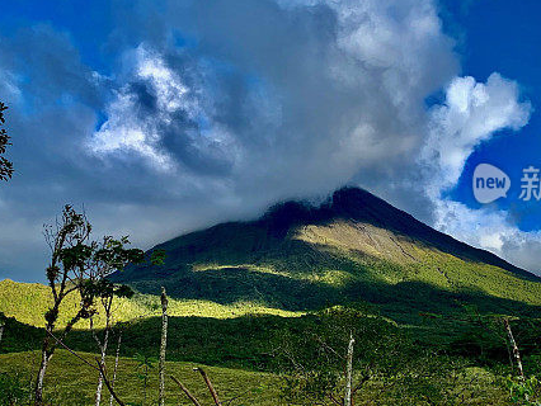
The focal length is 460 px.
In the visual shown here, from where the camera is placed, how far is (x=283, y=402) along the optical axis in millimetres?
30057

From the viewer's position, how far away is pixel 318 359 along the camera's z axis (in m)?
17.7

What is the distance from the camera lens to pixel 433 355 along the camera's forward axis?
20447 millimetres

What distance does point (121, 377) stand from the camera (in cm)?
3932

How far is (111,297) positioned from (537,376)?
1240cm

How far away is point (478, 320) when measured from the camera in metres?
11.0

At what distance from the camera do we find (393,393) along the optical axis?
1997 centimetres

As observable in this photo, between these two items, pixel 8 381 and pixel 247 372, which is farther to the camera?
pixel 247 372

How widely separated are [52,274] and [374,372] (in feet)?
41.1

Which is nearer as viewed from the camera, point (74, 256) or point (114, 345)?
point (74, 256)

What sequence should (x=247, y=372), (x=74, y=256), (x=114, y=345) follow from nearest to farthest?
(x=74, y=256) → (x=247, y=372) → (x=114, y=345)

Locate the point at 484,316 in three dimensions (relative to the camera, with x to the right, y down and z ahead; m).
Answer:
(4.80, 2.56, 10.86)

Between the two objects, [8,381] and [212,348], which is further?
[212,348]

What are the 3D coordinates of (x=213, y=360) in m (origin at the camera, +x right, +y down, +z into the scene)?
(-7.86, 21.25, 62.69)

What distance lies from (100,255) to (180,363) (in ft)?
125

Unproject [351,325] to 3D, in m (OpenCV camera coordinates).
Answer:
(2.97, 4.61, 17.82)

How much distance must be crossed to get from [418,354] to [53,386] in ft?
81.8

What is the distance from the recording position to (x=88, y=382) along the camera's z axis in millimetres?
35504

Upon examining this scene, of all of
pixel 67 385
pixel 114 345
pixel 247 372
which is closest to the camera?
pixel 67 385

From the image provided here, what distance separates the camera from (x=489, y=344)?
43953mm

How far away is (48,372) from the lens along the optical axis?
120 feet

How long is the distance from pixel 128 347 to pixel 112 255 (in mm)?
58515

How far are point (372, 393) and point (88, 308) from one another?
22258 mm
